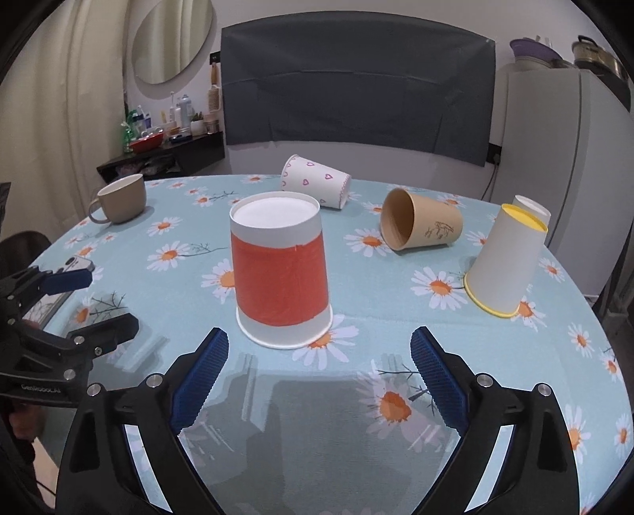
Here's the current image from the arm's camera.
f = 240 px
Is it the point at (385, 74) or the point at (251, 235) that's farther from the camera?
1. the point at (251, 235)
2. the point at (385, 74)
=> 2
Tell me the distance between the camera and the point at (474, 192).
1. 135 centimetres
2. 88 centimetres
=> 2
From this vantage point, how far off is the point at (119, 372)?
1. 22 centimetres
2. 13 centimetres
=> 2
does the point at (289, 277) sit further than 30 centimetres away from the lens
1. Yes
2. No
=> 2
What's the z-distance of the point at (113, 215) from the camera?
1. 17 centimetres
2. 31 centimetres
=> 2
